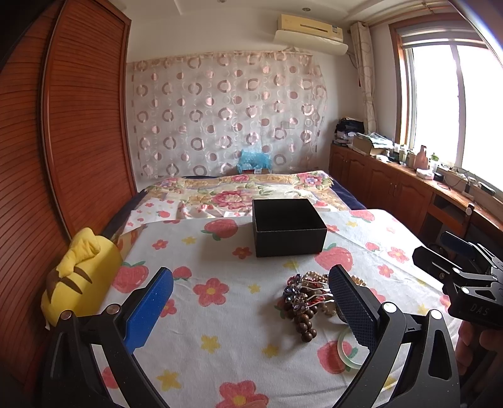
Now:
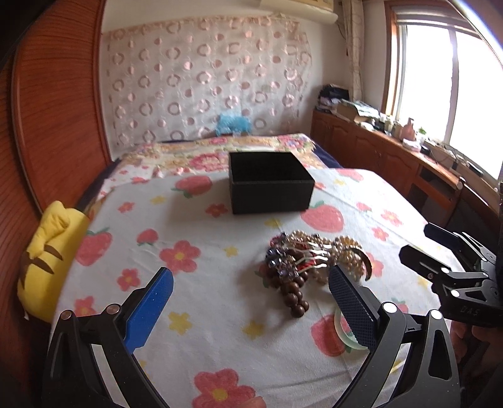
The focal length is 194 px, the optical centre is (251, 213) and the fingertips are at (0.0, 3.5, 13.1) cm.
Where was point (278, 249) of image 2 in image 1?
[293, 287]
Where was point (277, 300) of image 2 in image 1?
[291, 328]
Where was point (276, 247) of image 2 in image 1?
[292, 286]
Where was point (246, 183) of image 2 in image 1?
[268, 231]
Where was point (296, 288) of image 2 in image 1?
[306, 319]
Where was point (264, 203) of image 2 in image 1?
[283, 248]
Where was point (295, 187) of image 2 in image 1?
[309, 233]
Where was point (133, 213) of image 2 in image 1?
[167, 250]
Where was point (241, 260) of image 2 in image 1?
[262, 295]
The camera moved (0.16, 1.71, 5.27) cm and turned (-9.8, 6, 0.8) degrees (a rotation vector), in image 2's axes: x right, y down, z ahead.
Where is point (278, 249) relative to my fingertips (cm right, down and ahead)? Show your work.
Same point in image 1: (293, 287)
Lens distortion: small
With the camera's turn undone = (293, 287) rotated by (9.8, -6, -0.8) degrees = (271, 250)
Parallax in x = 271 - 278 = -7 px, too small to triangulate
Depth by eye ≈ 22.1 cm
Right of the camera = (x - centre x) * depth / focal length = (278 - 251) * 22.1 / 194 = 3.1 cm
Down from the camera = (y - centre y) * depth / focal length = (249 - 213) * 22.1 / 194 = 4.1 cm
From the fingertips = (right, down, depth) - fingertips = (3.1, 4.1, 22.1) - (0.0, 3.5, 13.1) = (3.1, 0.6, 9.0) cm
Between the fingers? no
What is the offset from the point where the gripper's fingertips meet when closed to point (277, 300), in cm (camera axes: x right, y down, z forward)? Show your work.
Same point in image 1: (291, 328)
Lens distortion: too large to triangulate
Depth by eye ≈ 19.2 cm
Right of the camera ≈ 2.8 cm
Down from the camera ≈ 9.4 cm
From the fingertips = (right, down, depth) - fingertips = (2.8, 9.4, 19.2) - (0.0, 3.5, 13.1) = (2.8, 5.9, 6.1) cm
Between the fingers? no
